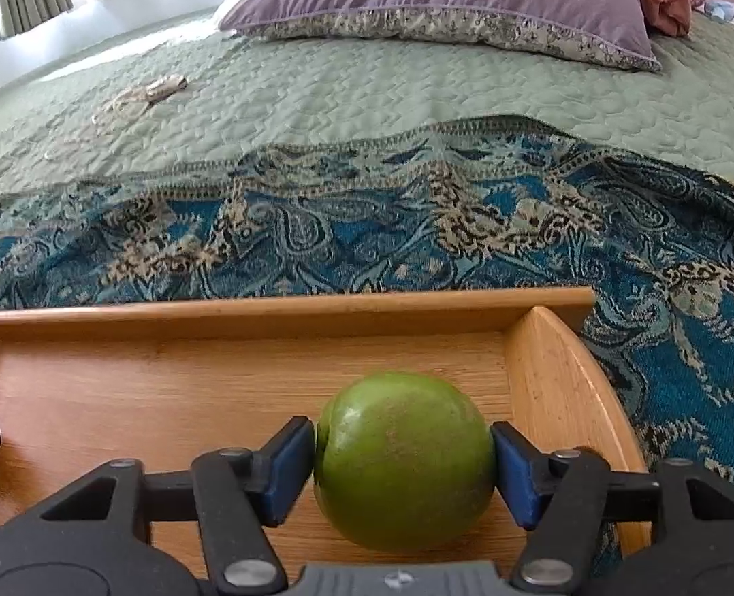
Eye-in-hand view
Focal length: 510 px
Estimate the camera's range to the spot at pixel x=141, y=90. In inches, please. ~26.2 in
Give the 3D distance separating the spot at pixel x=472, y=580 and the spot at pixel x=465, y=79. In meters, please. ~0.537 m
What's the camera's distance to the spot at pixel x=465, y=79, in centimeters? ~50.8 cm
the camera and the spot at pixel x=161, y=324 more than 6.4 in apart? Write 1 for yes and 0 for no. 1
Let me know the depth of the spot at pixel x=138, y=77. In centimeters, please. ~74.6 cm
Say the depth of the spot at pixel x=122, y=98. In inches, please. ~26.0 in
